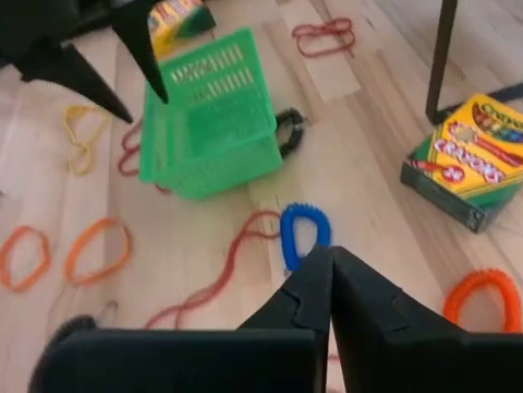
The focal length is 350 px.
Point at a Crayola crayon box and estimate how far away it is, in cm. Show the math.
Pixel: (479, 157)
Edge pixels: (443, 122), (518, 189)
Apparent size = sqrt((518 - 443)^2 + (189 - 122)^2) = 101 px
Actual size ≈ 7.6 cm
Depth = focal length * actual size / apparent size = 350 * 7.6 / 101 = 26.3 cm
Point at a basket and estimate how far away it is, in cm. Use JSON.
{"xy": [206, 165], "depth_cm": 27.3}
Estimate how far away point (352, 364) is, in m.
0.078
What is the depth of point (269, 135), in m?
0.267
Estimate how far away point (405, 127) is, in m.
0.321
